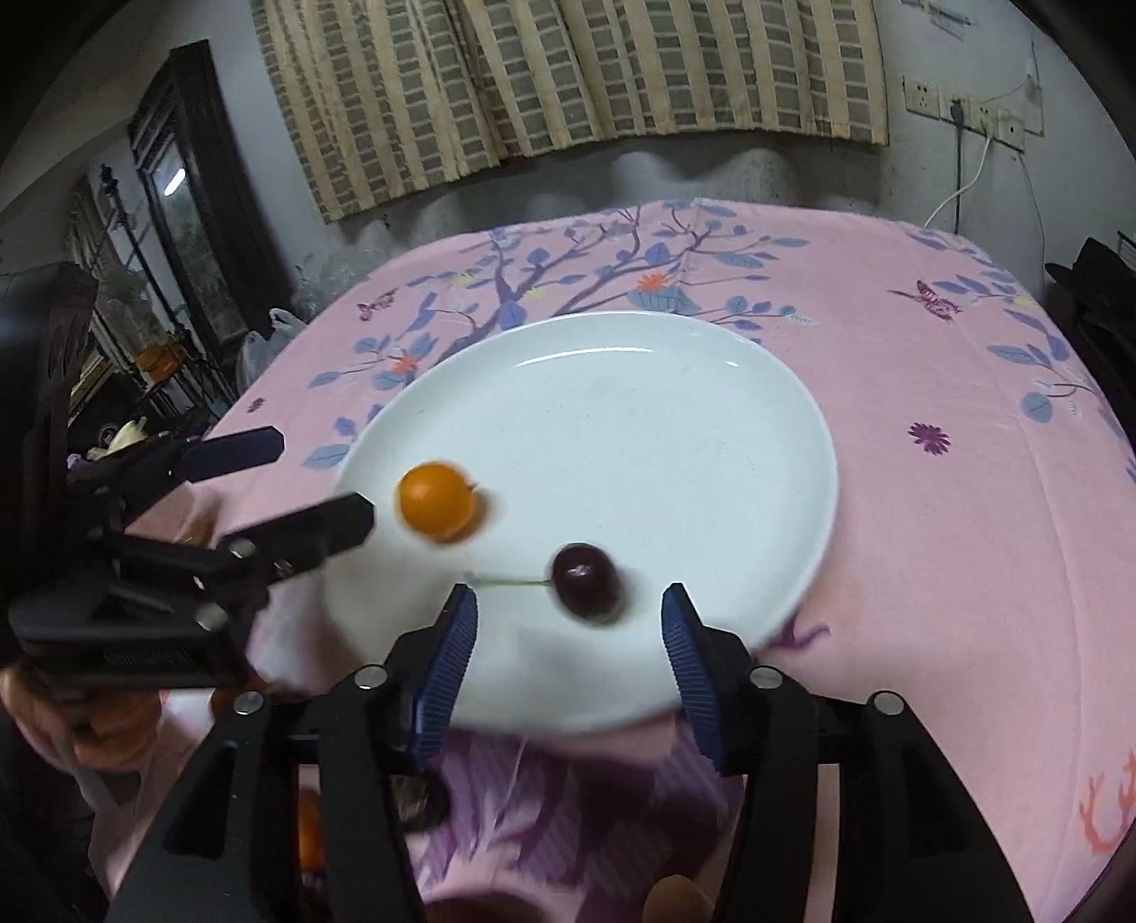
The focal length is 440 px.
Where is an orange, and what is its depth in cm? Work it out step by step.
Location: (435, 495)
Edges: (407, 472), (465, 530)
Span in pixels = √((465 − 407)² + (530 − 472)²) = 82 px
Actual span ≈ 3.9 cm
Depth = focal length × actual span / span in pixels = 440 × 3.9 / 82 = 20.9 cm
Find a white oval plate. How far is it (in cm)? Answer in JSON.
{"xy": [660, 440], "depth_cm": 22.6}
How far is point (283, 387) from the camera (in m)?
0.408
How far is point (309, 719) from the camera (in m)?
0.065
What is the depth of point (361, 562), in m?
0.204
